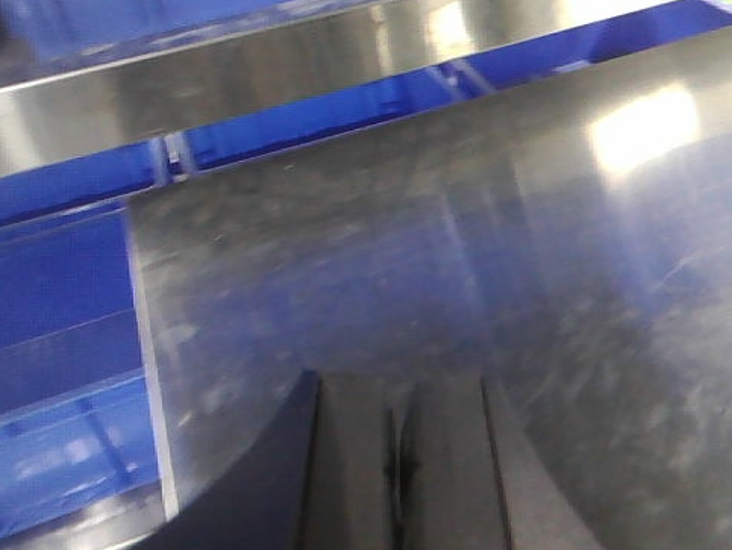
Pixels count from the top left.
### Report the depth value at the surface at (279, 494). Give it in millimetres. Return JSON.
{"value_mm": 84}

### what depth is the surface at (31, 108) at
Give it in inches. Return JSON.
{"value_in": 17.9}

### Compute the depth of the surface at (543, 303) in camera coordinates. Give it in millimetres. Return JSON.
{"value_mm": 418}

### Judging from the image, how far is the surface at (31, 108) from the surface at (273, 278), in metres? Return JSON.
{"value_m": 0.178}

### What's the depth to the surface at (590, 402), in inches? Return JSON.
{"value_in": 14.2}

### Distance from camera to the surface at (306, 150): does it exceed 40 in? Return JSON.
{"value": false}

